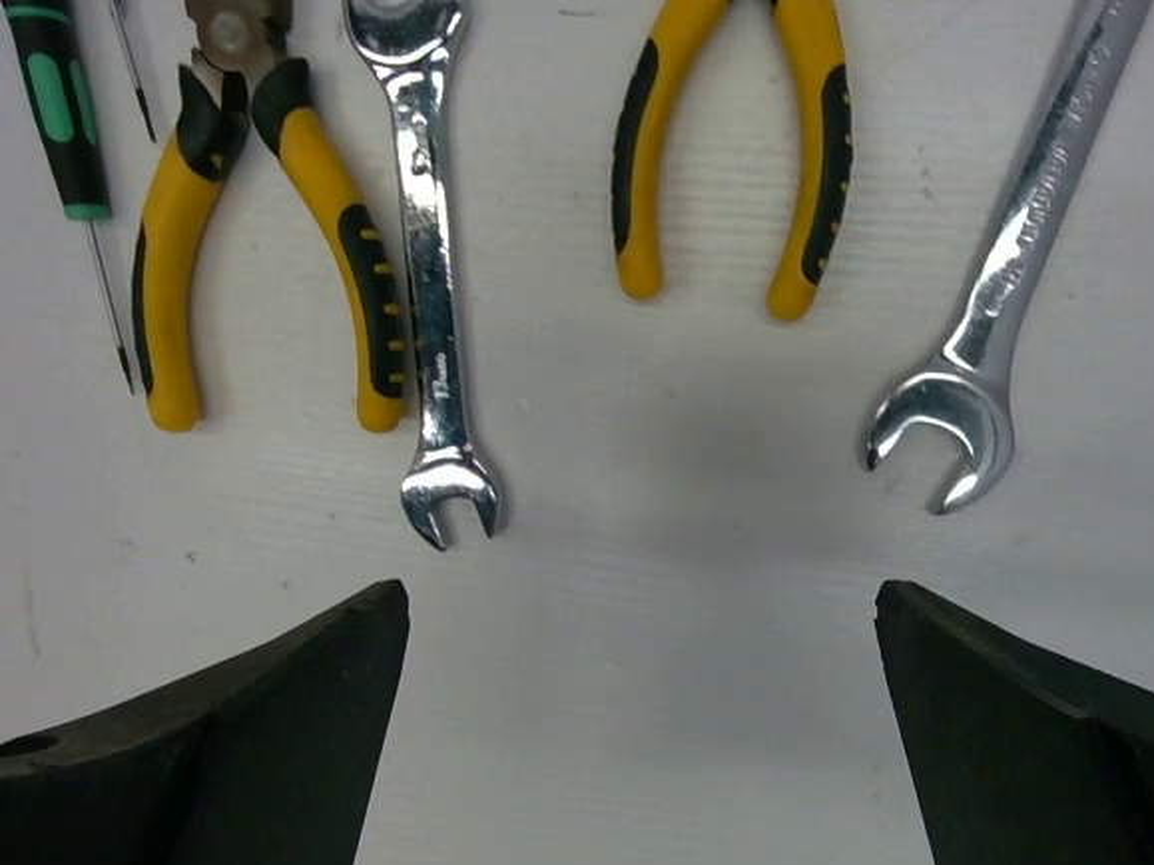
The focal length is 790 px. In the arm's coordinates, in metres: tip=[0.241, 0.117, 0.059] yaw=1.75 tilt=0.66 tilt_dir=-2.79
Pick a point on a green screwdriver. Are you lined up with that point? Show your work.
Green screwdriver: at (60, 120)
Spot straight below the gripper: (674, 517)
Error right in the image ≈ -0.160 m
Error up in the image ≈ 0.107 m
Image right, in the arm's axes = (cos(yaw), sin(yaw)) = (cos(1.75), sin(1.75)) = (-0.178, 0.984)
Image up, in the arm's axes = (-sin(yaw), cos(yaw)) = (-0.984, -0.178)
Move = error right × image right + error up × image up = -0.160 × (-0.178, 0.984) + 0.107 × (-0.984, -0.178) = (-0.077, -0.176) m
Target = tip + move = (0.241, 0.117) + (-0.077, -0.176) = (0.164, -0.059) m
Length of the move = √((-0.077)² + (-0.176)²) = 0.192 m
Lined up (within 0.02 m)? 0.192 ≥ 0.02, so no
